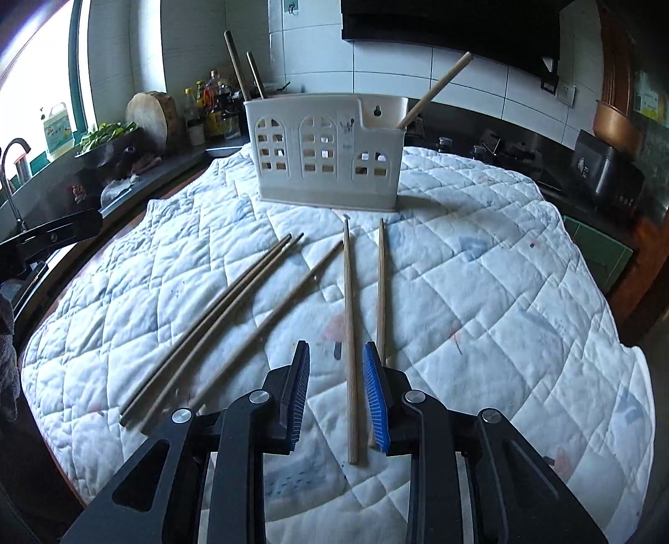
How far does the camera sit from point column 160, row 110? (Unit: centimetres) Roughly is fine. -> Around 56 centimetres.
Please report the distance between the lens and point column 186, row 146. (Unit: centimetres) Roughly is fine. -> Point column 186, row 146 sits about 78 centimetres away.
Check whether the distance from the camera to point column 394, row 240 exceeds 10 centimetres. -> yes
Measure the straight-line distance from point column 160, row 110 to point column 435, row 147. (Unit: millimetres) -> roughly 896 millimetres
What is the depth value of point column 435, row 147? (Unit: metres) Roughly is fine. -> I'd say 0.64 metres.
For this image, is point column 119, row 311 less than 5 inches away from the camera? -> no
